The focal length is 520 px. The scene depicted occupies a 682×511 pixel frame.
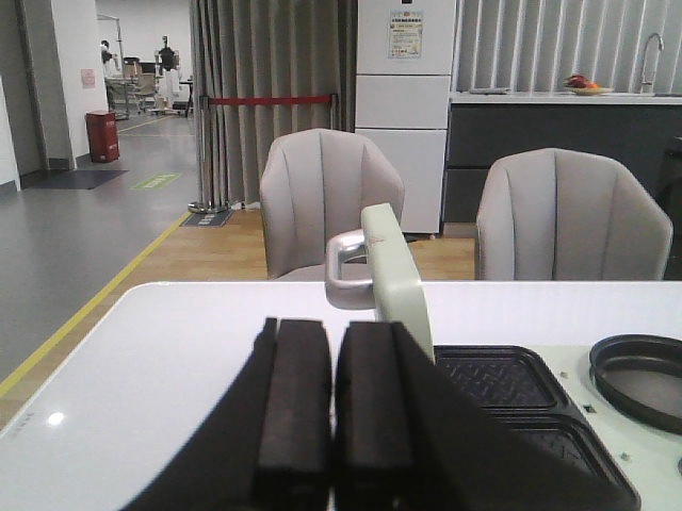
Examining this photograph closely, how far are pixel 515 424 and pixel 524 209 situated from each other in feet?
3.31

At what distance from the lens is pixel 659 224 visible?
4.274 ft

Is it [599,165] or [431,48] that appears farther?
[431,48]

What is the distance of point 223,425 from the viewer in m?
0.08

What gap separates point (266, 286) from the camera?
36.48 inches

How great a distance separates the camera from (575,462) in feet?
1.47

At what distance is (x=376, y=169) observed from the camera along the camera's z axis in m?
1.77

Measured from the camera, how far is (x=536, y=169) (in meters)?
1.44

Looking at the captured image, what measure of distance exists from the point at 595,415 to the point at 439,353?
169 mm

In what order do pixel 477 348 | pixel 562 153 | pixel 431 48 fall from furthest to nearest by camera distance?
pixel 431 48
pixel 562 153
pixel 477 348

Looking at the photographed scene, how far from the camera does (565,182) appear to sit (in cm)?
143.1

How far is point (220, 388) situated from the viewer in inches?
25.22

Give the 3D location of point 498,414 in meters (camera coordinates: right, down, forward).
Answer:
(0.150, 0.175, 0.505)

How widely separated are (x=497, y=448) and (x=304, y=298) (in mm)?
817

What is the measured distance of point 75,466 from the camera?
516 millimetres

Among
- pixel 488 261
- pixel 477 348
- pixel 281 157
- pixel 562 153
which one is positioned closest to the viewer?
pixel 477 348

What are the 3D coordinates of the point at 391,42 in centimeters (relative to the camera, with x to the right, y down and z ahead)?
(30.7, -117.3, 324.2)

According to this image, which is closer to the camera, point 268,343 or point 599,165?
point 268,343

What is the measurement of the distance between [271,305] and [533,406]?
0.46 meters

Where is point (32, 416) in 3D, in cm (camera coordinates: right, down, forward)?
(-34.6, 20.7, 58.9)

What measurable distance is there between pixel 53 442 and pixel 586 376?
1.854 ft

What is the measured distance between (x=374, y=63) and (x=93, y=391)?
2.98 meters

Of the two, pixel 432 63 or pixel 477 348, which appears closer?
pixel 477 348
